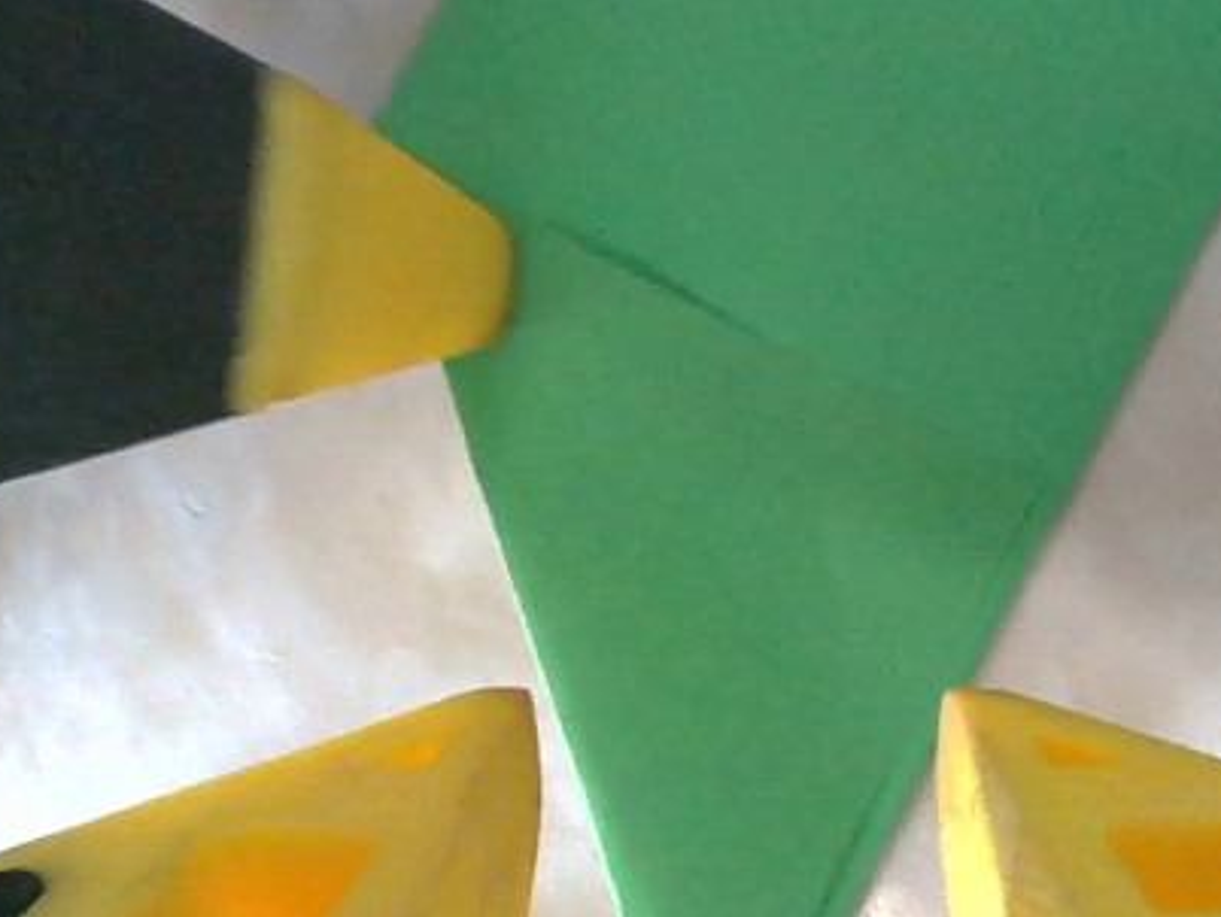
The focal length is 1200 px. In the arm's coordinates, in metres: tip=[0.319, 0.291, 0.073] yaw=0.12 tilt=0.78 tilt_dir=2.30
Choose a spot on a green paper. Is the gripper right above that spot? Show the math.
Green paper: pixel (885, 1)
Going straight down, the gripper lands at: (986, 657)
Gap right in the image: about -0.010 m
Gap up in the image: about 0.087 m
Image right, in the arm's axes = (cos(yaw), sin(yaw)) = (cos(0.12), sin(0.12)) = (0.993, 0.120)
Image up, in the arm's axes = (-sin(yaw), cos(yaw)) = (-0.120, 0.993)
Move = gap right * image right + gap up * image up = -0.010 * (0.993, 0.120) + 0.087 * (-0.120, 0.993) = (-0.020, 0.085) m
New position = tip + move = (0.319, 0.291) + (-0.020, 0.085) = (0.299, 0.376) m
Distance to move = sqrt((-0.020)^2 + 0.085^2) = 0.087 m
Lined up (within 0.02 m)? 0.087 >= 0.02, so no
